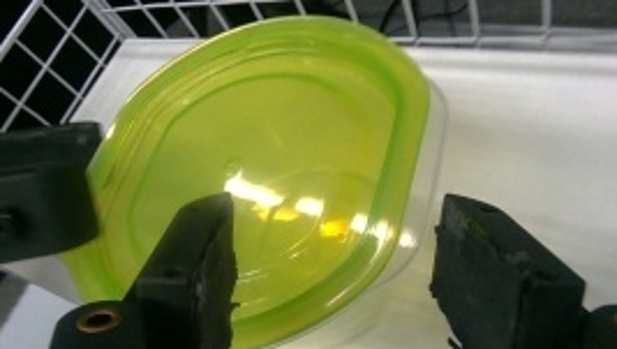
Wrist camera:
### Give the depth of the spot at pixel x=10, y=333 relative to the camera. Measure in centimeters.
Approx. 49.1 centimeters

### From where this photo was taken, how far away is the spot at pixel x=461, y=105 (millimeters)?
Approx. 210 millimeters

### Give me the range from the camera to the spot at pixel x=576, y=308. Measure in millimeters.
Approx. 73 millimeters

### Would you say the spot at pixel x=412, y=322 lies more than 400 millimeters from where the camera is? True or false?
False

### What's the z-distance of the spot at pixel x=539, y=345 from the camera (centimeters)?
Approx. 7.3 centimeters

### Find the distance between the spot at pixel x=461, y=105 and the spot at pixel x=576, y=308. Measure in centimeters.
Approx. 14.7 centimeters

